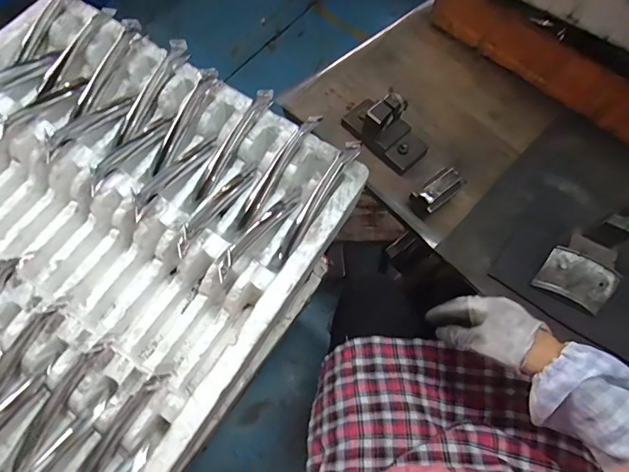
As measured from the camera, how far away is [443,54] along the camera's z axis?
2.491 feet

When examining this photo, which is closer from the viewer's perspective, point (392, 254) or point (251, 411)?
point (392, 254)

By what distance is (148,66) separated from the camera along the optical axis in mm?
572

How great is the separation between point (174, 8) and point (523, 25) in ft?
4.756

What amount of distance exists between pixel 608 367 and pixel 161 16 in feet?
5.973

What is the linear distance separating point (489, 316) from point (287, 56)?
1492mm

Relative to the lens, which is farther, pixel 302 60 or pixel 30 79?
pixel 302 60

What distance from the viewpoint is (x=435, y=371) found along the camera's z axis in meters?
0.615

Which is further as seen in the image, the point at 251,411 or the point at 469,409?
the point at 251,411

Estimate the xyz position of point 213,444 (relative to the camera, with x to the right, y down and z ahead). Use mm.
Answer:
(-270, 556, 1105)

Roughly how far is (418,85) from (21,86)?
2.061ft

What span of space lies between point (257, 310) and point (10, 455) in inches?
11.68

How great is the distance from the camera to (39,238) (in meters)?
0.488

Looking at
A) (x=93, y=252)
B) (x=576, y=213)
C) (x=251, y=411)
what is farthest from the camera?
(x=251, y=411)

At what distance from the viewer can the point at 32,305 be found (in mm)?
438

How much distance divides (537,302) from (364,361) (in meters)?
0.248

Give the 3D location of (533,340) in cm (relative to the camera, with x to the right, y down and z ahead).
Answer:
(22.7, 10.9, 45.6)

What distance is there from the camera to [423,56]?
2.481 ft

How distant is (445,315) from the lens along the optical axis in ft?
1.711

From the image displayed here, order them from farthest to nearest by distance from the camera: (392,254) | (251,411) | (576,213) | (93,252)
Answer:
1. (251,411)
2. (392,254)
3. (576,213)
4. (93,252)

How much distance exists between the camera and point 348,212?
528 millimetres

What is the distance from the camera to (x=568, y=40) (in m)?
0.683

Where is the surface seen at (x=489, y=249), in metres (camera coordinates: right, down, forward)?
(0.243, 0.018, 0.609)
